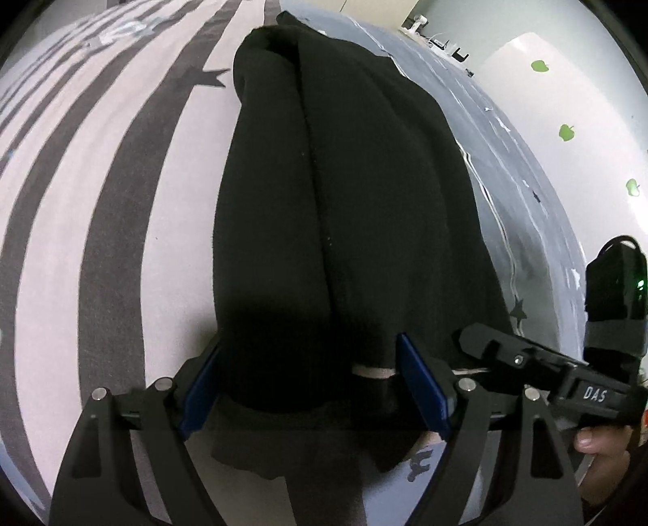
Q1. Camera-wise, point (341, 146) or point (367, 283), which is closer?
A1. point (367, 283)

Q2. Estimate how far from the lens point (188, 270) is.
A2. approx. 13 cm

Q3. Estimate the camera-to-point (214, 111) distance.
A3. approx. 17 cm

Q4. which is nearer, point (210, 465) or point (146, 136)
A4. point (210, 465)

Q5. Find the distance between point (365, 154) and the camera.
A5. approx. 15 cm

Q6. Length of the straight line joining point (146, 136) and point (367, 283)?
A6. approx. 20 cm

